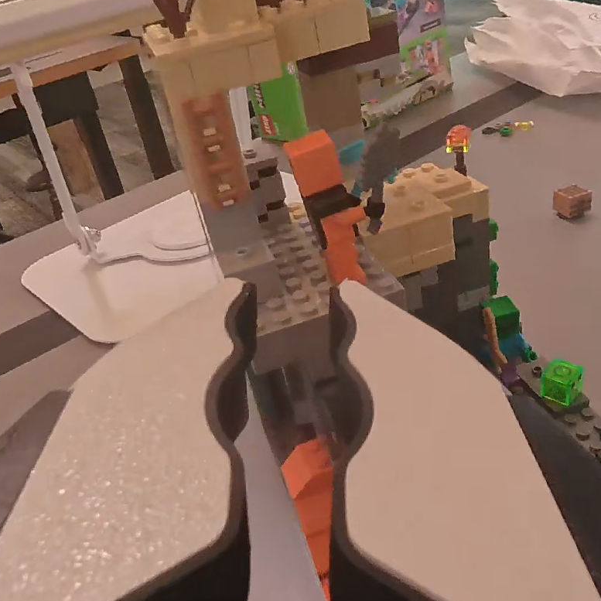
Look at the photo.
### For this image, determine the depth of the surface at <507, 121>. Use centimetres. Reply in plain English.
Estimated at 56 cm.

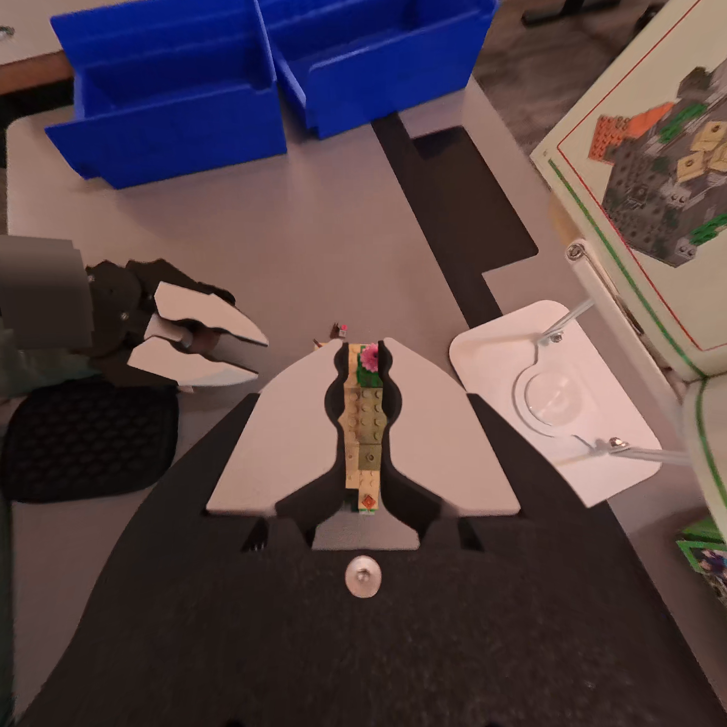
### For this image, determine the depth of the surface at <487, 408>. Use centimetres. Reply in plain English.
Estimated at 9 cm.

